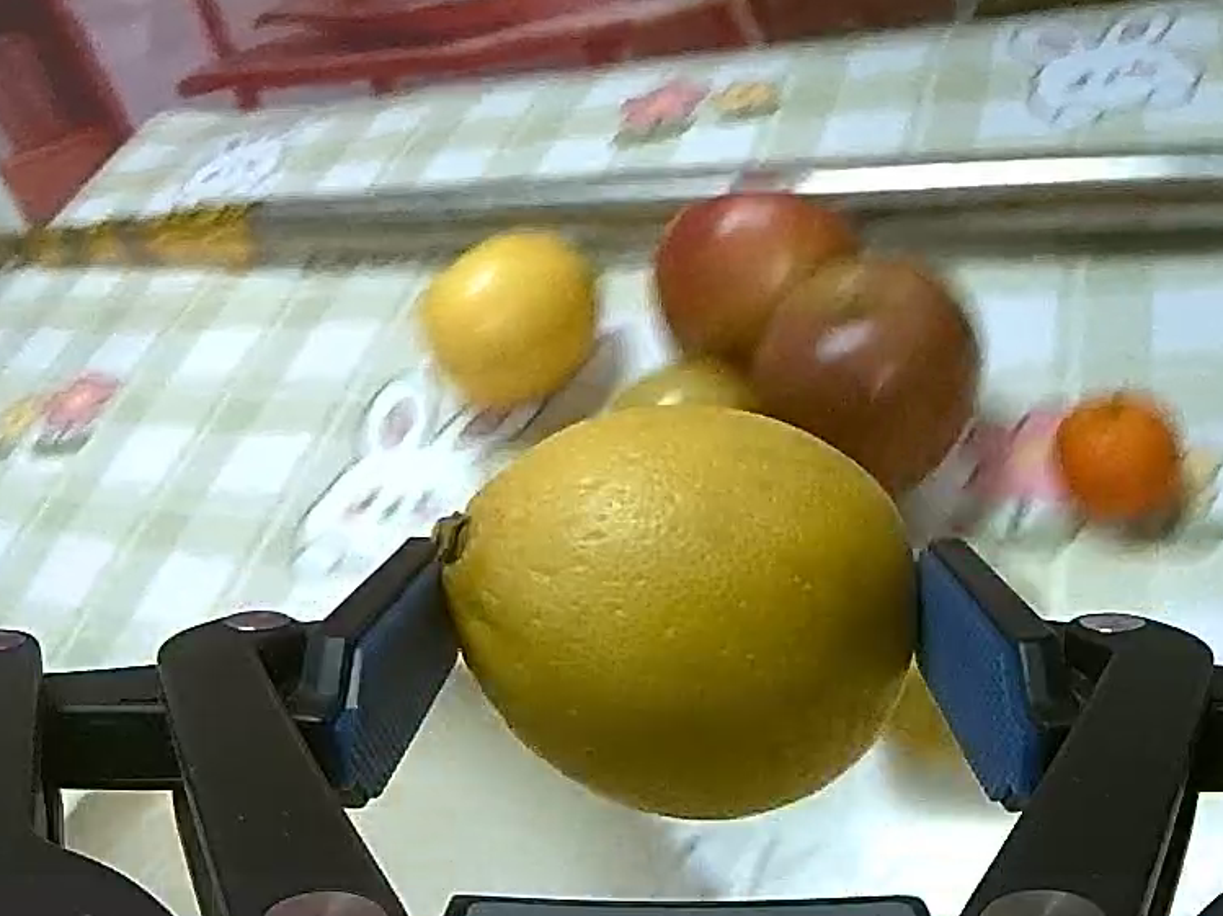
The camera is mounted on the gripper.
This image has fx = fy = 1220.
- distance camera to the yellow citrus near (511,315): 39.2 cm
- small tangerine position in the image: (1116,454)
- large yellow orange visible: yes
